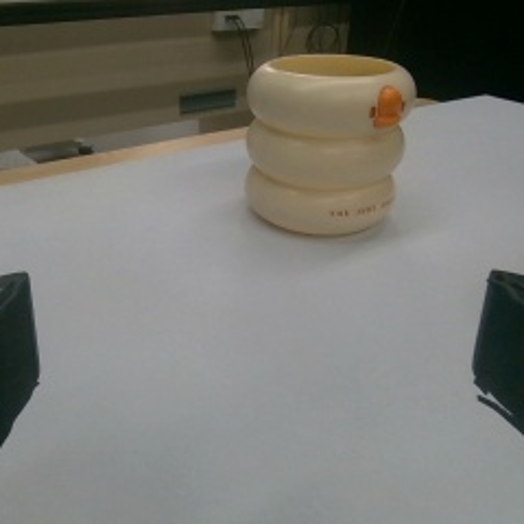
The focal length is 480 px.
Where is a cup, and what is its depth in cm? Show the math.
Pixel: (330, 143)
Opposite edges: (247, 141), (402, 148)
Apparent span = √((402 − 247)² + (148 − 141)²) = 155 px
Physical span ≈ 9.6 cm
Depth = focal length × physical span ÷ apparent span = 480 × 9.6 ÷ 155 = 29.7 cm
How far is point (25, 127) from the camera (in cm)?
138.5
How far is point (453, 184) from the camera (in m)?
0.38
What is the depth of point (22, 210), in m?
0.35
